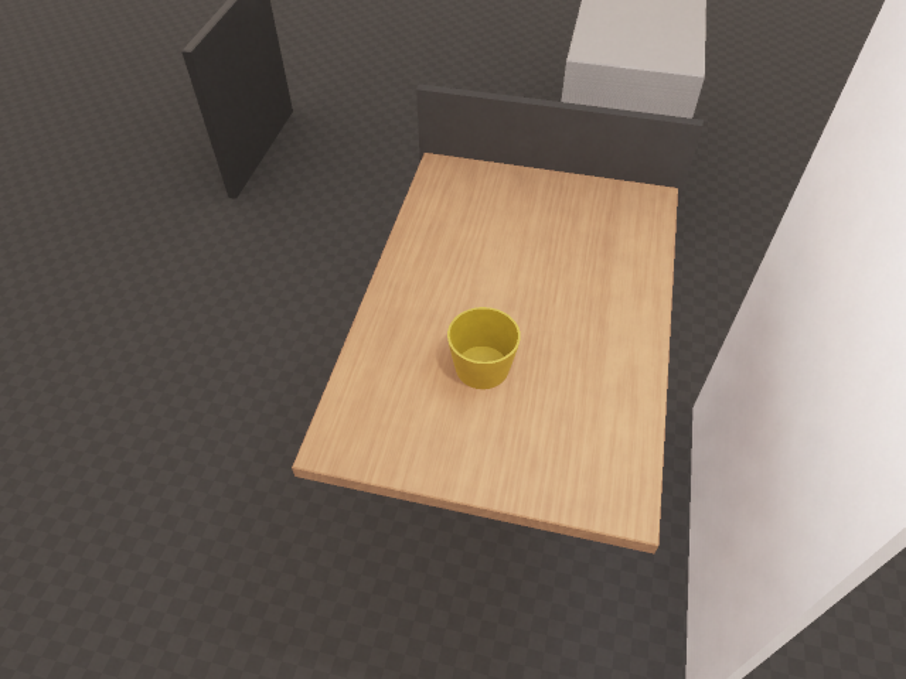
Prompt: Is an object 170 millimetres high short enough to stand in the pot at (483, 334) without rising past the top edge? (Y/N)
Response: N

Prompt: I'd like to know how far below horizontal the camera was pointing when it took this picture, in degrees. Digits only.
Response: 51

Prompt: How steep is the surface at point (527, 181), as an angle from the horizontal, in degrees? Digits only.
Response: 0

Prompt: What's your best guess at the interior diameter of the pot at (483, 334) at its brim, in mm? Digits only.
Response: 103

